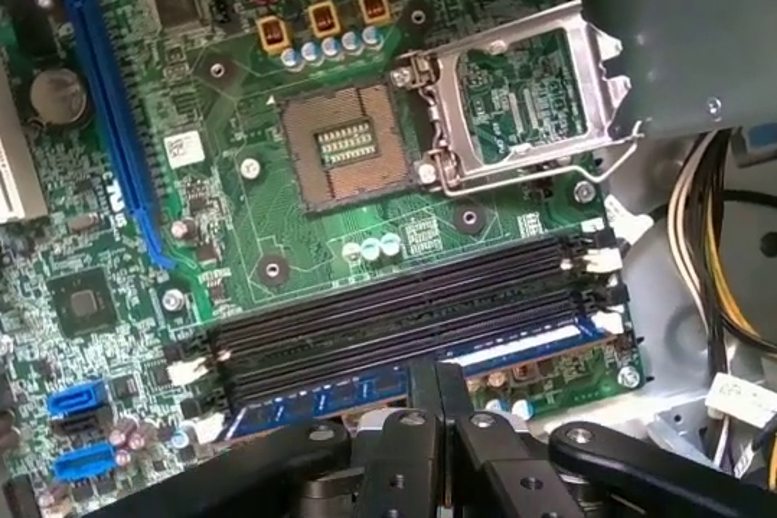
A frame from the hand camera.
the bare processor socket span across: 4.0 cm
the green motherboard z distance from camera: 21.0 cm
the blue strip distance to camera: 19.3 cm
